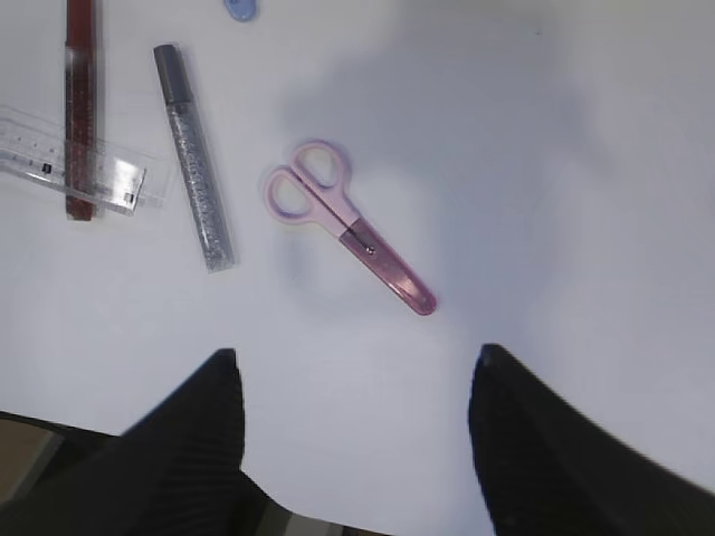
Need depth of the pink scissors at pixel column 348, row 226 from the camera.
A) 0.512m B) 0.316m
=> B) 0.316m
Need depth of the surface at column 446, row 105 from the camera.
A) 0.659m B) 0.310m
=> B) 0.310m
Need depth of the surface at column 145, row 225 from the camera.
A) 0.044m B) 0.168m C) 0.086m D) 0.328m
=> D) 0.328m
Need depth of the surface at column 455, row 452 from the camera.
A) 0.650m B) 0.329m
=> B) 0.329m
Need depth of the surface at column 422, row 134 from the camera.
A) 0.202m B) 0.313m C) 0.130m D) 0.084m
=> B) 0.313m
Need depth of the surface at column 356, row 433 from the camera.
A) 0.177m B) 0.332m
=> B) 0.332m
